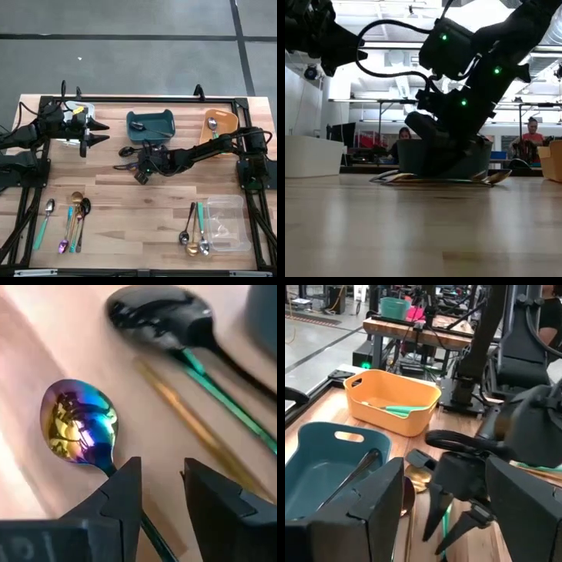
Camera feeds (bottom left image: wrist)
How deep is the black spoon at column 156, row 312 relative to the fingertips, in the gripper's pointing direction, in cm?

5.0 cm

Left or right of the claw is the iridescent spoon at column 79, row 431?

left

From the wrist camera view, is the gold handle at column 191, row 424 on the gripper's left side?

no

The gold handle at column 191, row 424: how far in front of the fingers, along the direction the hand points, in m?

0.021 m

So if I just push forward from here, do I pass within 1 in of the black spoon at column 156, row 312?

no

